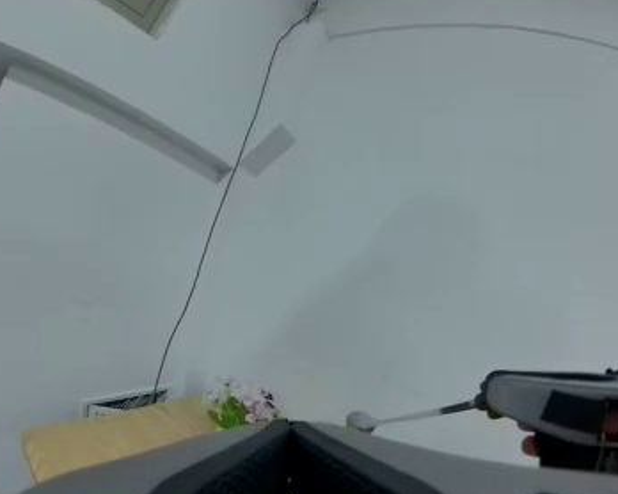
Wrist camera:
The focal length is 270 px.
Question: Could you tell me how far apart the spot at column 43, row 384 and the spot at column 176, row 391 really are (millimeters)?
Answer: ~475 mm

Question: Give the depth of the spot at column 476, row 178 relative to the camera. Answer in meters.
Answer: ~0.652 m

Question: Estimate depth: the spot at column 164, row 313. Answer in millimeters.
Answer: ~765 mm

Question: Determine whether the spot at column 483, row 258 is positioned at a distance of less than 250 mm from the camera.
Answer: nope

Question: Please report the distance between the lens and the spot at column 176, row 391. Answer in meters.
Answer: ~0.820 m

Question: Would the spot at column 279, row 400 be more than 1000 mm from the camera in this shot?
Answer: nope

